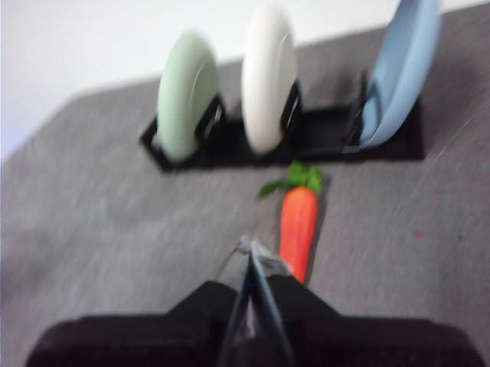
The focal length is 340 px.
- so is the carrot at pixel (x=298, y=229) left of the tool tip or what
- No.
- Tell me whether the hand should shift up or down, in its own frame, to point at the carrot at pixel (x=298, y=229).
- Down.
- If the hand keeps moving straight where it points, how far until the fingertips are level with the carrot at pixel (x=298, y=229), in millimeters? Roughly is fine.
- 213 millimeters.
